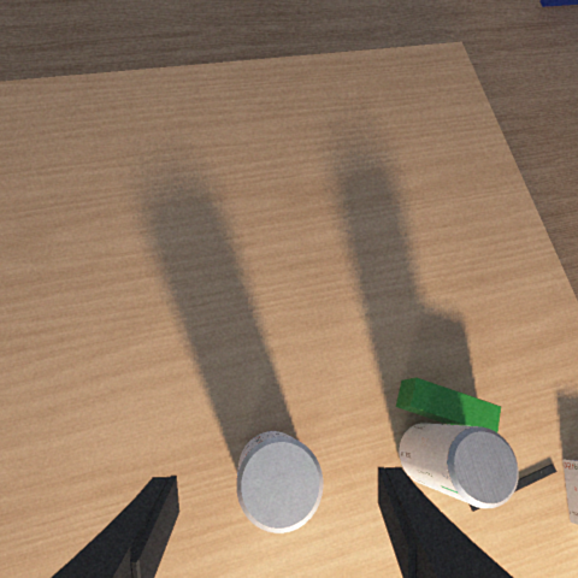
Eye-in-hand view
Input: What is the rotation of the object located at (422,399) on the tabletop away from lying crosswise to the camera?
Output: approx. 18°
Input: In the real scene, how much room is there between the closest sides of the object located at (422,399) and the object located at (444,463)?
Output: approx. 0.006 m
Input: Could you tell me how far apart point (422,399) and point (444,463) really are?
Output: approx. 0.090 m
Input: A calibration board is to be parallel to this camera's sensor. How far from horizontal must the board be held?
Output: approx. 18°
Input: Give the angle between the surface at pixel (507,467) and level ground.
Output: approx. 0°
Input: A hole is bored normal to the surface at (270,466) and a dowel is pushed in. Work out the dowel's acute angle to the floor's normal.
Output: approx. 0°
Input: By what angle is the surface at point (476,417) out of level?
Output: approx. 0°
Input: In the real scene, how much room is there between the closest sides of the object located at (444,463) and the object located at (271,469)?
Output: approx. 0.108 m
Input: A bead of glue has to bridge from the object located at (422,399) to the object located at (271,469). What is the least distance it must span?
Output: approx. 0.122 m
